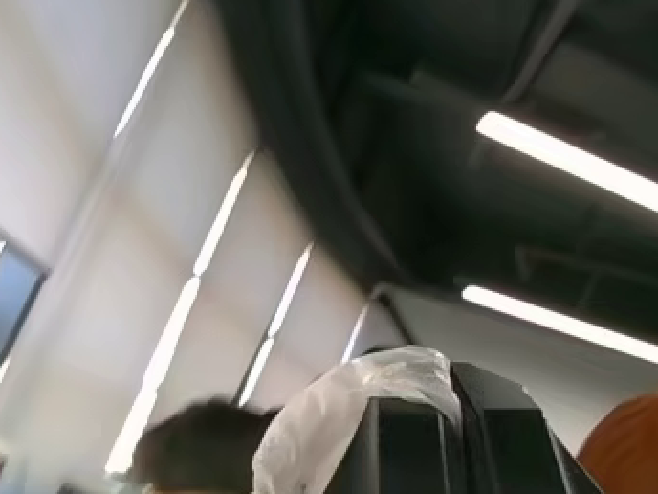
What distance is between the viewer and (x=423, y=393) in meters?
0.091

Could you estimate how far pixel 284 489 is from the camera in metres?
0.108

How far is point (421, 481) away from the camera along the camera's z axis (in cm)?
7.0

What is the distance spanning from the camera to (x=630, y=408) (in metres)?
1.051

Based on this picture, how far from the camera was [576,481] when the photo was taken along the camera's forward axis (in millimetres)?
70

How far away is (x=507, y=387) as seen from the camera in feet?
0.284

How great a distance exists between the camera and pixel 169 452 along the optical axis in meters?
0.851
